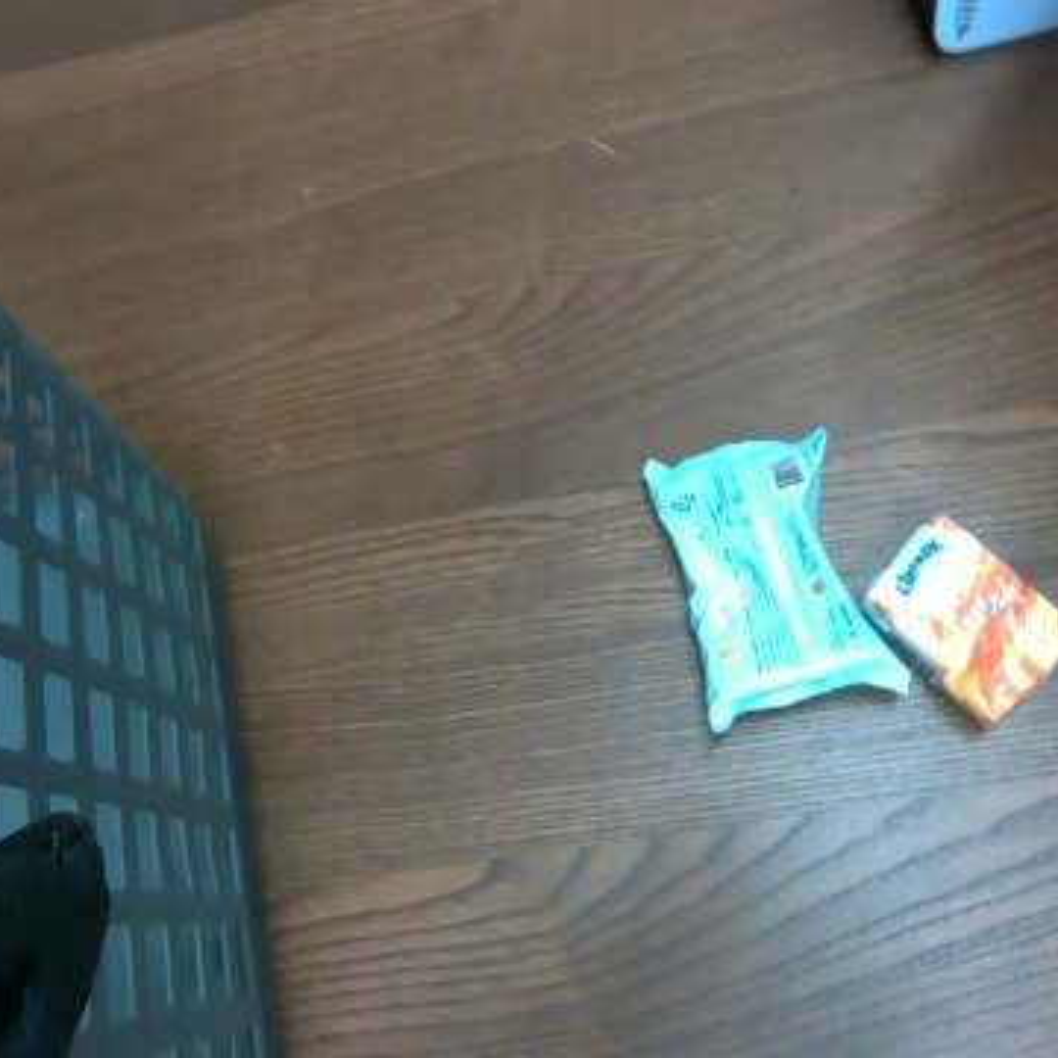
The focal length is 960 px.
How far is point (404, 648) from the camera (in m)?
0.446
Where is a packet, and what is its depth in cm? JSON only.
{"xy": [789, 642], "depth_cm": 39.2}
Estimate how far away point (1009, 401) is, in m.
0.441
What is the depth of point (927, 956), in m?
0.369
